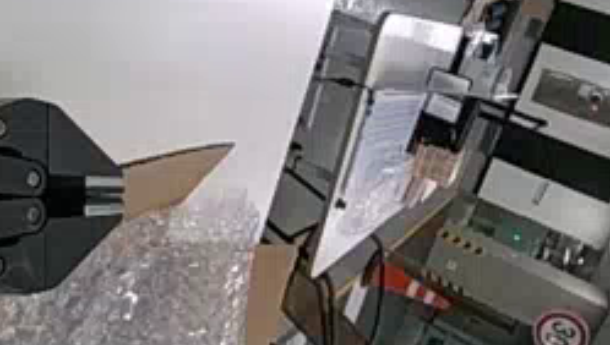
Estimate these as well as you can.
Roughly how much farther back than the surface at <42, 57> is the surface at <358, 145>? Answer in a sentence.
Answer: In this image, the surface at <358, 145> is behind the surface at <42, 57> by roughly 30.9 inches.
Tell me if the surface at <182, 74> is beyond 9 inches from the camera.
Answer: yes
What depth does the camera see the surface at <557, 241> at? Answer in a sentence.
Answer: Measured from the camera, the surface at <557, 241> is 387.5 inches away.
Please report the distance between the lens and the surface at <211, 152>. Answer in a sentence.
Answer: The surface at <211, 152> sits 18.2 inches from the camera.
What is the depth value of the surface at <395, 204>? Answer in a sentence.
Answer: The photo places the surface at <395, 204> at a depth of 61.7 inches.
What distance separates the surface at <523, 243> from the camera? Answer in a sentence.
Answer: Along the camera's viewing axis, the surface at <523, 243> is 399.0 inches out.
